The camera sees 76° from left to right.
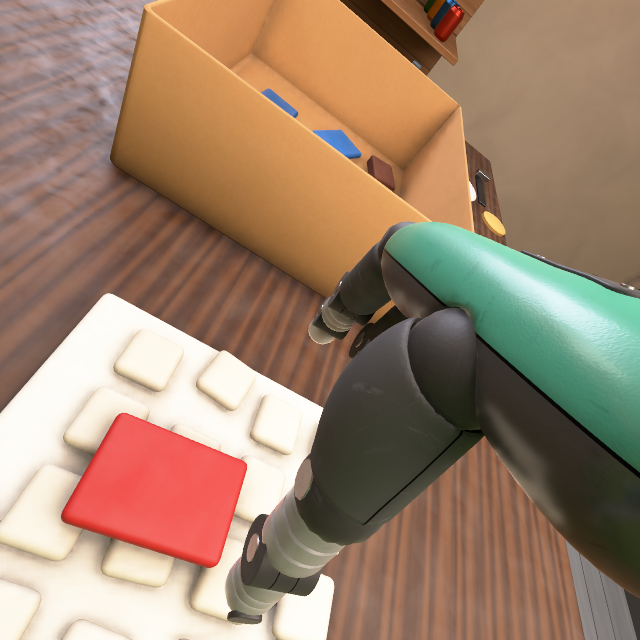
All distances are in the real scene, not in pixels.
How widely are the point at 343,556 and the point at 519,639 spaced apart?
0.264 meters

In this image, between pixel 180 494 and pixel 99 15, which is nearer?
pixel 180 494

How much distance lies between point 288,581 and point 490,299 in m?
0.117

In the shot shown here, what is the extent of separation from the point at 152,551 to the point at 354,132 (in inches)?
38.01

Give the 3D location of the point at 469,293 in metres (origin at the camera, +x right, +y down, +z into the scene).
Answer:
(0.036, -0.006, 0.097)

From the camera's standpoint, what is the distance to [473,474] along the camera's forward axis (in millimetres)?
601

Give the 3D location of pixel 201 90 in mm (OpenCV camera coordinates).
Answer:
(-130, -251, 446)

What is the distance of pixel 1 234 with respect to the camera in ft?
1.352

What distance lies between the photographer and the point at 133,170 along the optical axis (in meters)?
0.535

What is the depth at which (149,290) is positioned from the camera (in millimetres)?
470

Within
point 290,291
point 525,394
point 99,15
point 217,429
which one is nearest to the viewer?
point 525,394

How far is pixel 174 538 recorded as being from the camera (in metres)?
0.304

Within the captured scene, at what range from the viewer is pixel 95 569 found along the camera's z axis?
0.970 feet

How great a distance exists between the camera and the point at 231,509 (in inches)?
13.24

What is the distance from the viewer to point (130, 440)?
0.322m

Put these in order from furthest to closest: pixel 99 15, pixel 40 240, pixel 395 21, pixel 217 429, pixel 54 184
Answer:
pixel 395 21 → pixel 99 15 → pixel 54 184 → pixel 40 240 → pixel 217 429

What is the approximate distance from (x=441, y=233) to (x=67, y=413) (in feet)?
1.121

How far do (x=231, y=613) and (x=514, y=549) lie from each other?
55.4 cm

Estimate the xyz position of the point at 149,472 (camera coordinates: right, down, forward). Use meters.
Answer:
(-0.133, 0.119, 0.318)

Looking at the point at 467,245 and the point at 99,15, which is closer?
the point at 467,245

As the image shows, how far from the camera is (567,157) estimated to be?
8.349 ft

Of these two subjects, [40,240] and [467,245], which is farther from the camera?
[40,240]

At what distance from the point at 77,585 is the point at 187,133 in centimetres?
45.4
